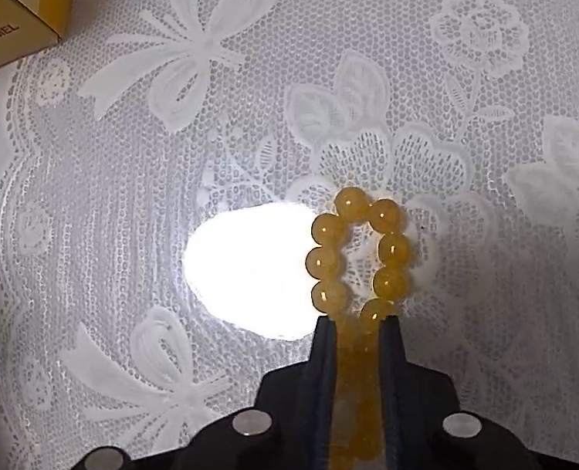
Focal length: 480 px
Query: Tell me how far into the scene the spot at <179, 258> sits, measured from the camera. [mm] No need to be exact. Format: JSON
Result: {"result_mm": 153}
Query: i need the depth for the spot at <110, 425>
[mm] No need to be exact. Format: JSON
Result: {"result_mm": 154}
Query: the camera and the spot at <110, 211> less than 90 mm apart? Format: JSON
Result: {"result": false}
Query: Depth-wise, which is further back, the spot at <430, 429> or the spot at <125, 339>? Format: JSON
Result: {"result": "spot at <125, 339>"}
